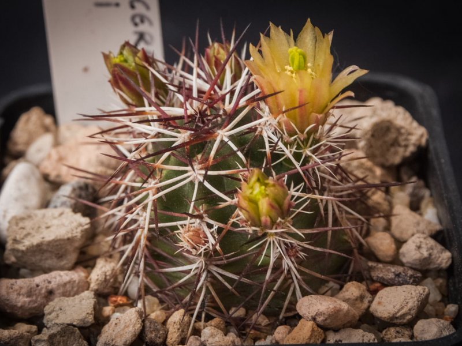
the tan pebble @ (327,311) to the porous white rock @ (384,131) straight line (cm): 5.0
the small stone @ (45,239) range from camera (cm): 13.6
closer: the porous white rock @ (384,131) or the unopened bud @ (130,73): unopened bud
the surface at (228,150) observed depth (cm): 12.0
